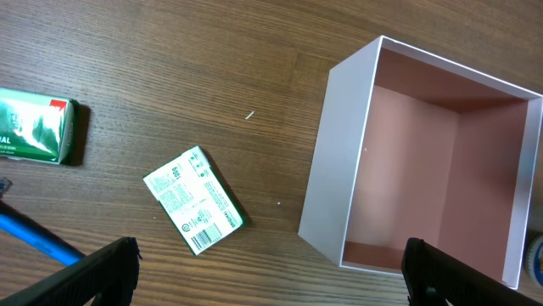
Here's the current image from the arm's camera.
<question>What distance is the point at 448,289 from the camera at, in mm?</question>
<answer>71 mm.</answer>
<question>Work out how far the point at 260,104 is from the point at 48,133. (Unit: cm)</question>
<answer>19 cm.</answer>
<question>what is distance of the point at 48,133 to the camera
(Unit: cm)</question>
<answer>22 cm.</answer>
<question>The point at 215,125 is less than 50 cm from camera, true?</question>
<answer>Yes.</answer>
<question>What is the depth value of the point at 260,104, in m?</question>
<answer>0.29 m.</answer>
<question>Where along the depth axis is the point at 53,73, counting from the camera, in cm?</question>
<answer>25 cm.</answer>
